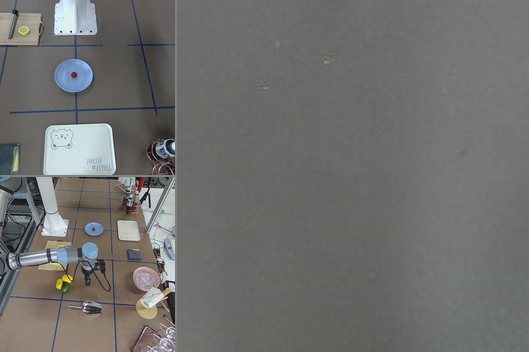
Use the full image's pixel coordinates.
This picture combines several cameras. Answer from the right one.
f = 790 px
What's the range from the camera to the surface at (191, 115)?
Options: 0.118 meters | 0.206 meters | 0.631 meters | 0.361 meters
0.361 meters
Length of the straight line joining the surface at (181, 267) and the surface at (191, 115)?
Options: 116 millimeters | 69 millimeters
69 millimeters
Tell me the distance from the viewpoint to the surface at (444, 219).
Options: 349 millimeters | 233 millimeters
349 millimeters
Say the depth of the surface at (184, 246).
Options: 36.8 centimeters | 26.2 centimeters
36.8 centimeters
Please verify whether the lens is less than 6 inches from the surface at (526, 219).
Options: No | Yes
No
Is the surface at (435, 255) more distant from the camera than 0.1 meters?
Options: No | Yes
Yes
